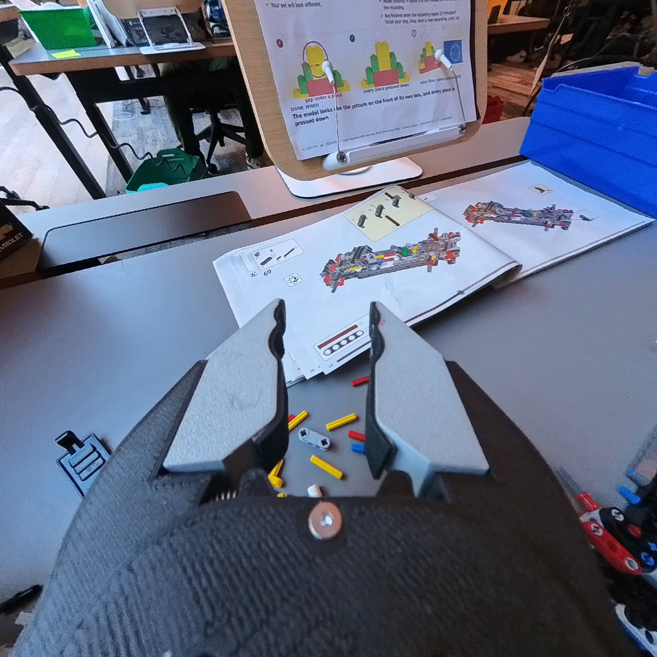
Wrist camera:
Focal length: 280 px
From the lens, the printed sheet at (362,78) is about 31.7 centimeters away.
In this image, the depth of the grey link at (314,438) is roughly 19.1 centimeters.
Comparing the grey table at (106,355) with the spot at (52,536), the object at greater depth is the grey table at (106,355).
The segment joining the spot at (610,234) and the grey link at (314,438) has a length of 42.8 centimeters.
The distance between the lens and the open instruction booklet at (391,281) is 27.4 centimeters.
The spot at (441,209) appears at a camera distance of 37.6 centimeters.
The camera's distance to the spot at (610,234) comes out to 33.7 centimeters.
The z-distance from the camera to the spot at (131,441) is 6.7 centimeters.
